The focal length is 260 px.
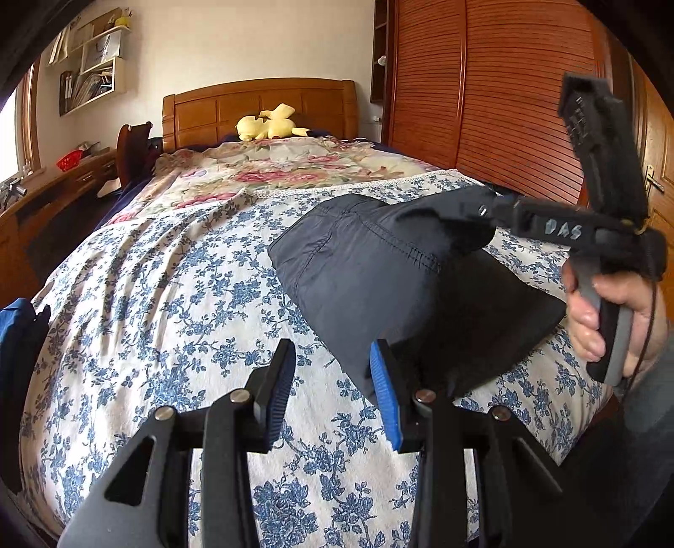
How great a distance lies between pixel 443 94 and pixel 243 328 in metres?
1.357

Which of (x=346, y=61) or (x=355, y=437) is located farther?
(x=346, y=61)

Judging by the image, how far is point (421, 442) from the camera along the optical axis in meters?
0.062

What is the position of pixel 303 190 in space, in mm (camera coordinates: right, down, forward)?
(-94, -271, 746)

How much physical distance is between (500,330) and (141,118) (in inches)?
88.88

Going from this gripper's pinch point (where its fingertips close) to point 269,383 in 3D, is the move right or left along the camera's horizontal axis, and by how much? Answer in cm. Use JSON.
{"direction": "left", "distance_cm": 2.3}

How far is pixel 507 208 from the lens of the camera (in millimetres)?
113

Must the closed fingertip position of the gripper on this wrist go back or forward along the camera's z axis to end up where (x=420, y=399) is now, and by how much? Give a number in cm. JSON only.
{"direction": "back", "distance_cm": 5.6}

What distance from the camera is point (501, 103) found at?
2.227 ft

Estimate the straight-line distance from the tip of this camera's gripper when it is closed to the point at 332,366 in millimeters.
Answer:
142

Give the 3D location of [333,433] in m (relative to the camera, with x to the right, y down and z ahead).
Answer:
(-0.001, 0.131, 0.193)

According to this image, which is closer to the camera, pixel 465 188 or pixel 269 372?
pixel 269 372

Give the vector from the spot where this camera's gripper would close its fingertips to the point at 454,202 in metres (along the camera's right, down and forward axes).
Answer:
(0.080, -0.086, 0.024)

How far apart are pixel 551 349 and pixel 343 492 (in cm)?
30.6

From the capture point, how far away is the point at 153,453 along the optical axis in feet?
0.150

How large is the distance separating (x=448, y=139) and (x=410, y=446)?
1.338 m

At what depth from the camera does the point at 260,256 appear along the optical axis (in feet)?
1.469

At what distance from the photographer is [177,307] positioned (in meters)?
0.328

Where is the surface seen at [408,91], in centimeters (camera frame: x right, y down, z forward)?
(44.8, -113.9, 121.5)

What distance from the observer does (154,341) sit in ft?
0.895

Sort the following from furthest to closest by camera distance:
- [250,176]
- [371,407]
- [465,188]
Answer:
[250,176]
[371,407]
[465,188]

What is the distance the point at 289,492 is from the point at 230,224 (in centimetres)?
55.1

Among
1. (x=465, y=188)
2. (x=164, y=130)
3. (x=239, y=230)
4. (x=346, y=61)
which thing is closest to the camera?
(x=465, y=188)

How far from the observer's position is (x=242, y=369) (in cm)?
25.5

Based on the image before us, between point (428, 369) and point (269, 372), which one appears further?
point (428, 369)

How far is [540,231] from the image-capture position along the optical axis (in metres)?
0.098

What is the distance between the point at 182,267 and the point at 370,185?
609mm
